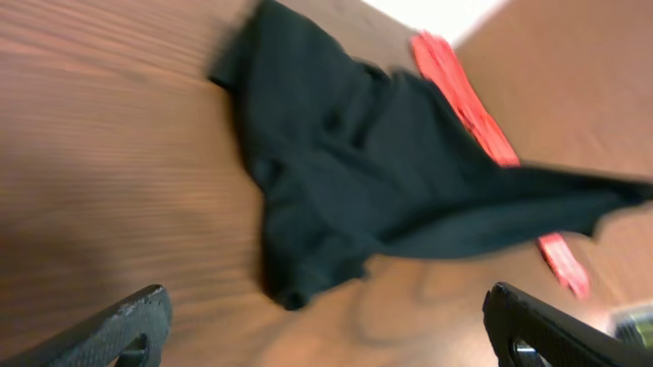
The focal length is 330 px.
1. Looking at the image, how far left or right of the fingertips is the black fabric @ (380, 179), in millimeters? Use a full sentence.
The arm's lateral step to align the jaws with the black fabric @ (380, 179) is 57 millimeters right.
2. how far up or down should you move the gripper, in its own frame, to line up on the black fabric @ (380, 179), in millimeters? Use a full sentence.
The up/down move of the end effector in its own frame that lines it up with the black fabric @ (380, 179) is 86 millimeters down.
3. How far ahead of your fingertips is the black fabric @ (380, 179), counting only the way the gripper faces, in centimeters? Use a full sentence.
Along the gripper's pointing direction, the black fabric @ (380, 179) lies ahead of the fingertips by 26.3 centimeters.
